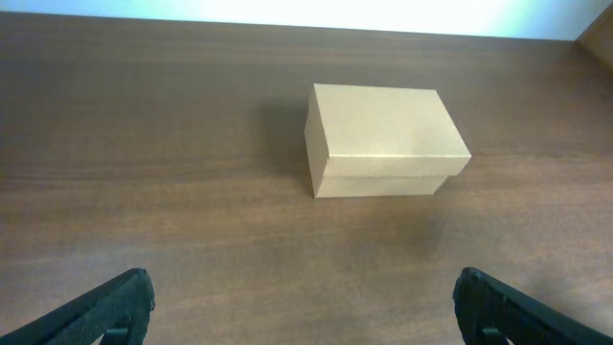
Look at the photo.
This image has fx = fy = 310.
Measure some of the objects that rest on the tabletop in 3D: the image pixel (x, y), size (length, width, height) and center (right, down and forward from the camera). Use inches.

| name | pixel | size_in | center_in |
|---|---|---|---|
| beige cardboard box | [361, 141] | [7.8, 5.1, 4.1] | [4.0, -1.5, 18.2] |

